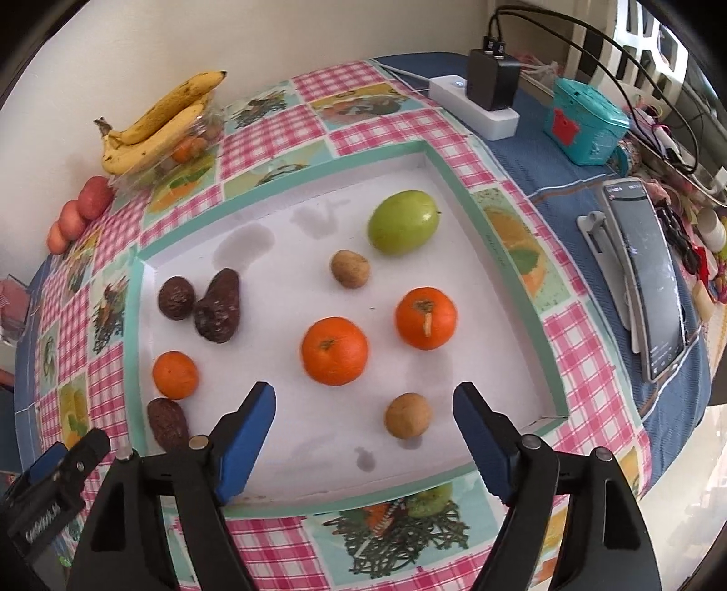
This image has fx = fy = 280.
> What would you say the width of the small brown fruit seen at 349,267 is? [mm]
Approximately 26 millimetres.
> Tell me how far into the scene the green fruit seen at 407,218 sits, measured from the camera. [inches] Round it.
Roughly 6 inches from the viewpoint.
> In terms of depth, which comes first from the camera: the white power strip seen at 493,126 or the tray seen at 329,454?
Looks like the tray.
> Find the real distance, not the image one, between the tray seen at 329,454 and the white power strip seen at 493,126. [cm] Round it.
About 33 centimetres apart.
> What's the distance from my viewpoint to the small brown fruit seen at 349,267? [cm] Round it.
Maybe 17 centimetres.
